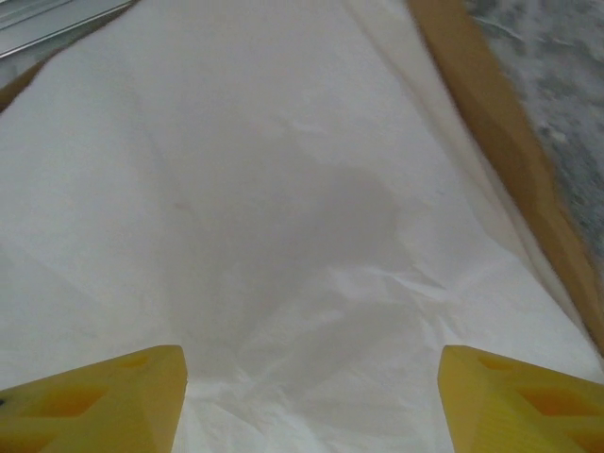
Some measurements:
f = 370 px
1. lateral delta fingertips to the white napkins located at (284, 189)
Left 0.9 centimeters
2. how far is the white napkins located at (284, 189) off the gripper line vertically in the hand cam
Up 3.1 centimeters
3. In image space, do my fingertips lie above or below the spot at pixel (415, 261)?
Below
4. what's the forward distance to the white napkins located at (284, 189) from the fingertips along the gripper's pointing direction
Around 4.3 centimeters
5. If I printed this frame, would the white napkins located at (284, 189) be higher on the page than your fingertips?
Yes
